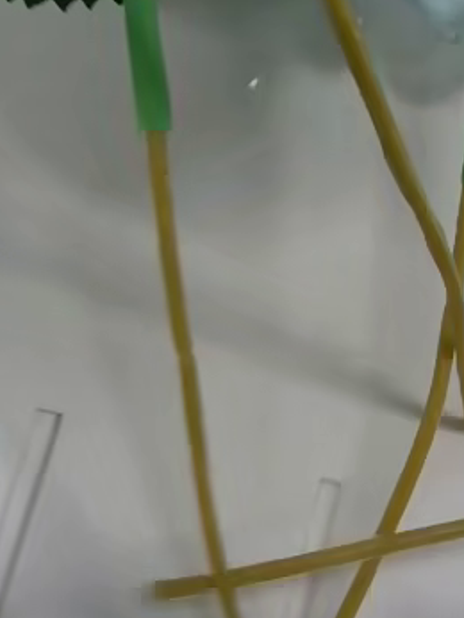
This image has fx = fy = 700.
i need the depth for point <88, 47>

14.3 centimeters.

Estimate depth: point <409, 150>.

15.5 centimeters.

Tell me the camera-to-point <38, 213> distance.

14.2 centimeters.

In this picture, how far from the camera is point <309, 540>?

15.1 centimeters.

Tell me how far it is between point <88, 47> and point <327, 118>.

5.3 centimeters.

